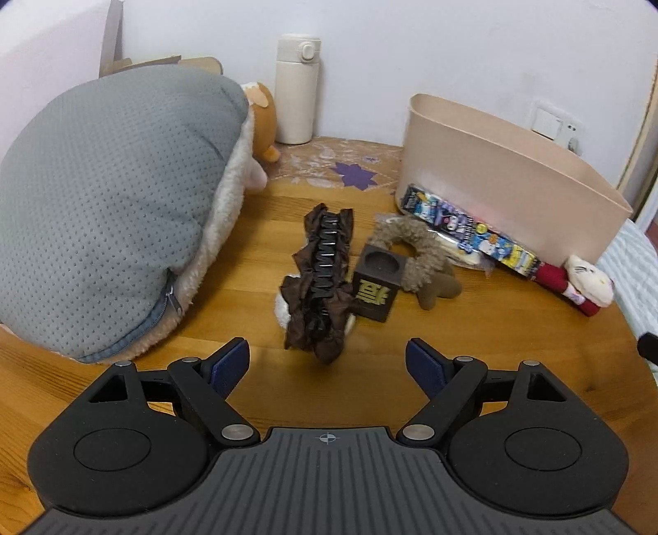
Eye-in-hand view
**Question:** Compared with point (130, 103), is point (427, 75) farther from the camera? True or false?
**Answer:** True.

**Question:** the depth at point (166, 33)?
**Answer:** 35.3 cm.

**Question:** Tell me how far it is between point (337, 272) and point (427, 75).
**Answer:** 43.2 cm.

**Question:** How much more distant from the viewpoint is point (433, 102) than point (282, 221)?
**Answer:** 7.7 cm.

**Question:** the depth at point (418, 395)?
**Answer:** 18.2 cm.

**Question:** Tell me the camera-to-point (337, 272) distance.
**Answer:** 19.9 cm.

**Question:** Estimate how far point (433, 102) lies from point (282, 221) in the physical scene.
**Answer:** 28.8 cm.

